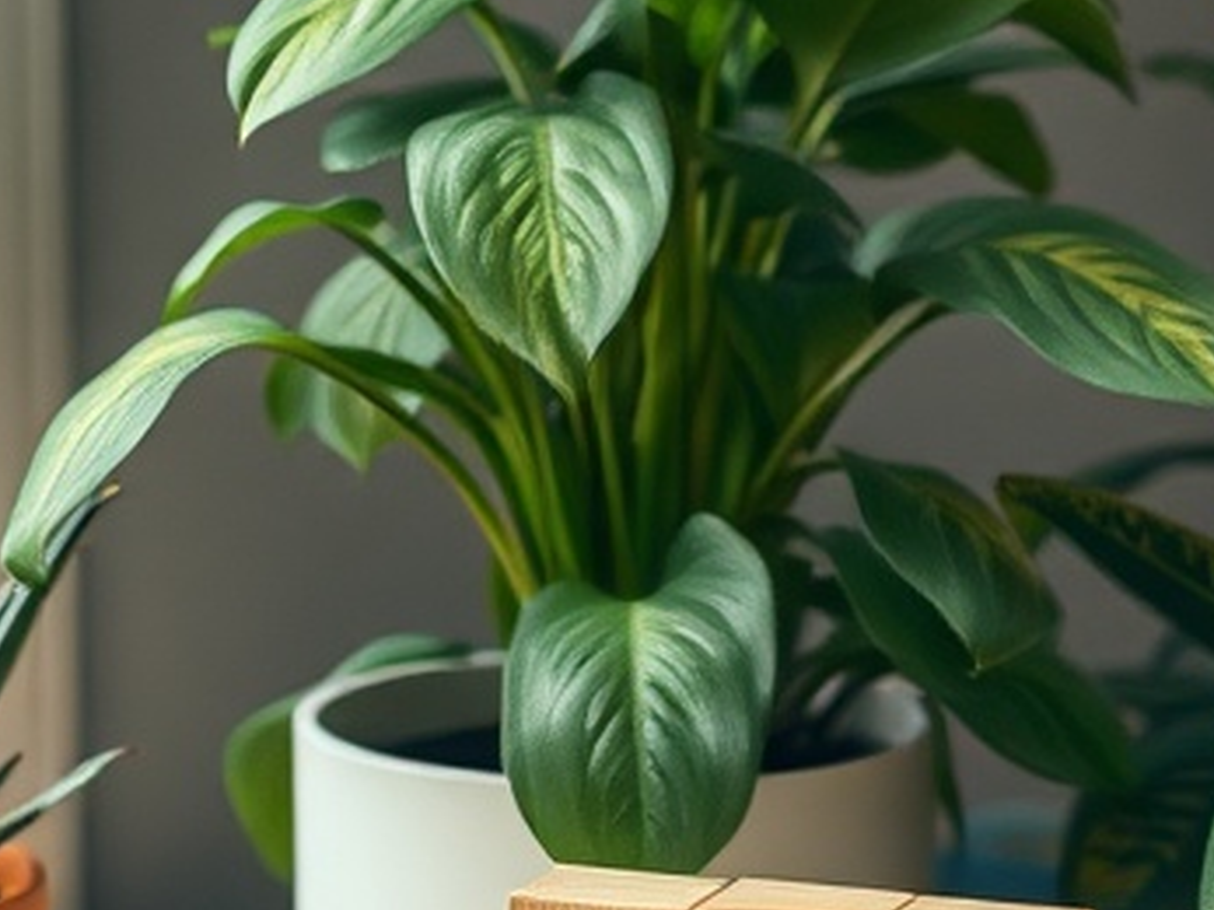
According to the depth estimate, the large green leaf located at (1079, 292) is 134 centimetres from the camera.
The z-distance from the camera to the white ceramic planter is 136 centimetres.
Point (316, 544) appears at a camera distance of 163 centimetres.
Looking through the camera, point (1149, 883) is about 141 centimetres away.
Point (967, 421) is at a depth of 180 centimetres.
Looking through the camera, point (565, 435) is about 139 centimetres away.
